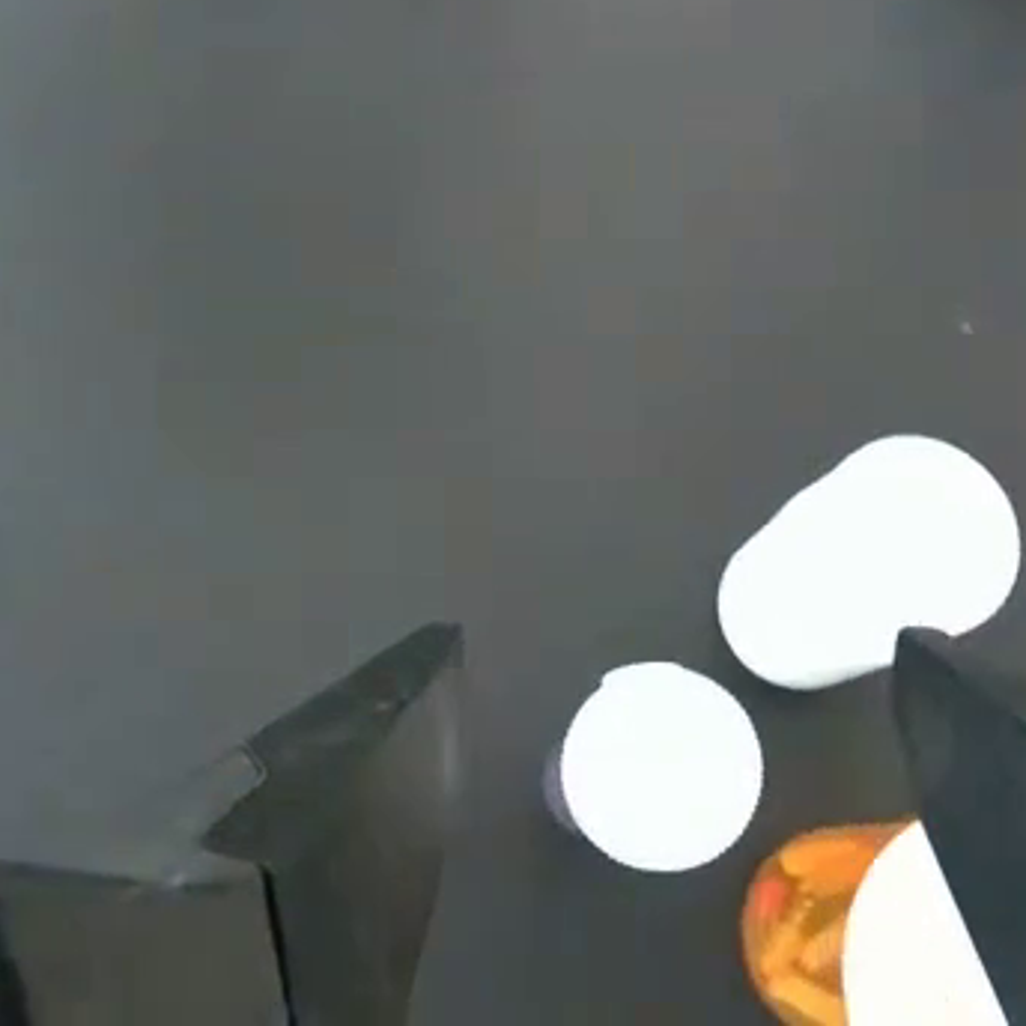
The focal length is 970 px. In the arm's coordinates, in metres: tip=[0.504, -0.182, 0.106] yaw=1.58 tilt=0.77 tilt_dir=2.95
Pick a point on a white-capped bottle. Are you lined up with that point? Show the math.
White-capped bottle: pixel (660, 765)
Where the gripper would land if lowered vertically: (634, 707)
Offset right in the image ≈ 0.004 m
Offset up in the image ≈ -0.008 m
Image right, in the arm's axes = (cos(yaw), sin(yaw)) = (cos(1.58), sin(1.58)) = (-0.009, 1.000)
Image up, in the arm's axes = (-sin(yaw), cos(yaw)) = (-1.000, -0.009)
Move = offset right × image right + offset up × image up = 0.004 × (-0.009, 1.000) + (-0.008) × (-1.000, -0.009) = (0.008, 0.004) m
New position = tip + move = (0.504, -0.182) + (0.008, 0.004) = (0.512, -0.178) m
Length of the move = √(0.008² + 0.004²) = 0.009 m
Lined up (within 0.02 m)? 0.009 < 0.02, so yes
